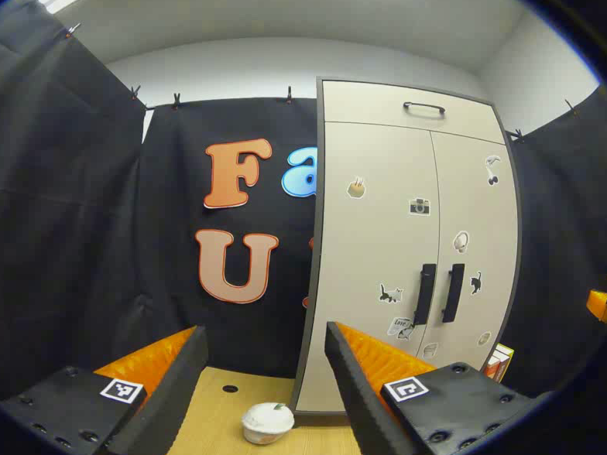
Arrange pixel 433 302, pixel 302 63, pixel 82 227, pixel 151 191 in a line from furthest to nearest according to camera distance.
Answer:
1. pixel 302 63
2. pixel 151 191
3. pixel 82 227
4. pixel 433 302

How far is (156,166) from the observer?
37.44 inches

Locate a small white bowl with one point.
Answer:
(268, 422)

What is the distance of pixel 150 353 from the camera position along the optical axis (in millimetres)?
96

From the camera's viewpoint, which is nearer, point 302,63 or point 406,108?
point 406,108

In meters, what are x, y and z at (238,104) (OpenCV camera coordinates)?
(-0.296, -0.682, 1.042)

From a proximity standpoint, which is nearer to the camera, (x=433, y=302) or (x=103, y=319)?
(x=433, y=302)

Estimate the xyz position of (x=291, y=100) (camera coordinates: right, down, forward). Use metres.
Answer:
(-0.036, -0.688, 1.048)

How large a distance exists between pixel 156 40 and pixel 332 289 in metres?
2.777

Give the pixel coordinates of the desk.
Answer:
(234, 444)

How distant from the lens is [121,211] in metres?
0.798

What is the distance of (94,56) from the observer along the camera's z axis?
42.3 centimetres

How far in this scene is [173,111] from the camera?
100.9cm

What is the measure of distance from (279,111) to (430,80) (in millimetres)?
1541

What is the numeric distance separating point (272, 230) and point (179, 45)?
236.4 cm

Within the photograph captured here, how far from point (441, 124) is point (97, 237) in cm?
112.8

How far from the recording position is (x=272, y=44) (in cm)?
154.8

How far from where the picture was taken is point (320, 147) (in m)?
0.517

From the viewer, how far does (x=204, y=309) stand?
0.962m
